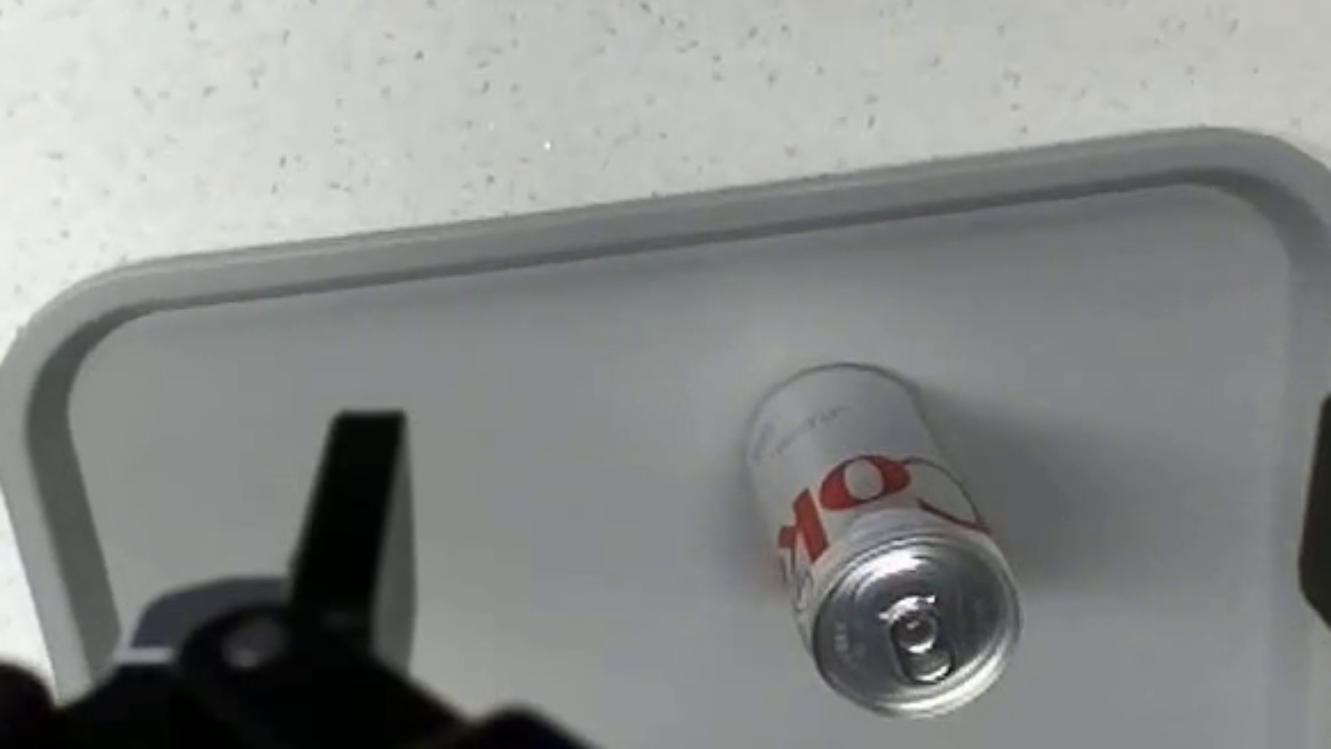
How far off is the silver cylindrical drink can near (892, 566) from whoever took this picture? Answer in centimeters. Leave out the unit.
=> 42.2
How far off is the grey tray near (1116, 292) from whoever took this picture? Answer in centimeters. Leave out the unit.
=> 51.0
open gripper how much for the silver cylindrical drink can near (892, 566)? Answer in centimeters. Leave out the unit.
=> 5.3
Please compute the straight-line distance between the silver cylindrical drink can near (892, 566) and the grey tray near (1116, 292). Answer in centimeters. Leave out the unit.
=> 14.2
